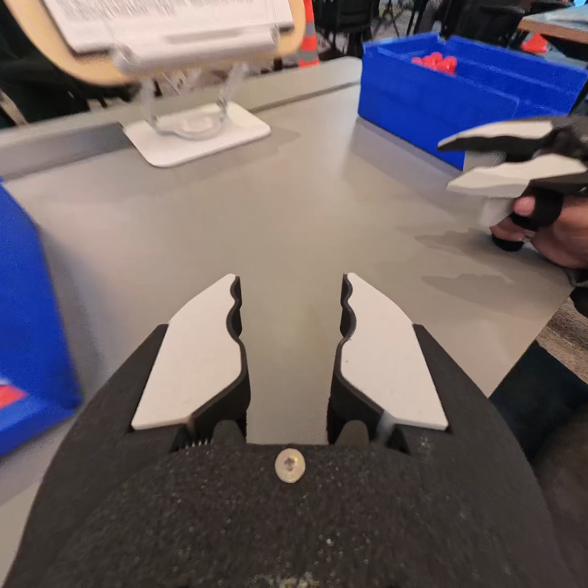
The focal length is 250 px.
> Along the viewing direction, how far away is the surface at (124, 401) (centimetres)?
6.5 cm
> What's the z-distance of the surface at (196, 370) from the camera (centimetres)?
7.3 cm
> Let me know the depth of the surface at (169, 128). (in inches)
17.3 in
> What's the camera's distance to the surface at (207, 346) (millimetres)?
81 mm
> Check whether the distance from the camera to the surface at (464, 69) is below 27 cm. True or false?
false
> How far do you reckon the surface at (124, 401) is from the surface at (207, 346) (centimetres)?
2.5 cm
